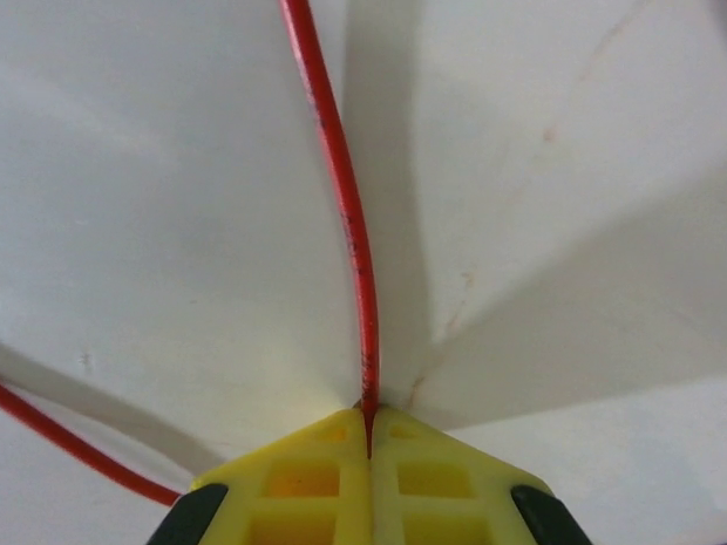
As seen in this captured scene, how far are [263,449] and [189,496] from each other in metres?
0.015

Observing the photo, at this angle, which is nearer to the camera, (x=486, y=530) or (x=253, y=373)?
(x=486, y=530)

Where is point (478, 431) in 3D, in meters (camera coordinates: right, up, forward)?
(0.024, -0.034, 0.097)

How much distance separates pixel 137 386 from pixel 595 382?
3.45 inches

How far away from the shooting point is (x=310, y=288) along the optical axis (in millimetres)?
74

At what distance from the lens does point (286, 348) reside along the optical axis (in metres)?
0.081

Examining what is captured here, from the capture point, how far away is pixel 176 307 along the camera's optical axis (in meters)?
0.075

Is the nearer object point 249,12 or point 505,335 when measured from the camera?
point 249,12

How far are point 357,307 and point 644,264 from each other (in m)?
0.048

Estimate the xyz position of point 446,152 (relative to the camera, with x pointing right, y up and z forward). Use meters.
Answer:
(0.011, 0.016, 0.063)

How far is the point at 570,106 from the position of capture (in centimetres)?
6.0

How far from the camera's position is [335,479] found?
0.237 feet

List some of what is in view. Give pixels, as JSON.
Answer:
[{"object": "single red wire", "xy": [350, 211]}]

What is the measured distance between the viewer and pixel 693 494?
11.7 centimetres

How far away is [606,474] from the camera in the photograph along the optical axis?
0.109 meters

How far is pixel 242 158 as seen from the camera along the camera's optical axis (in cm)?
6.2

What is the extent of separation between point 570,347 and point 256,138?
6.6 centimetres
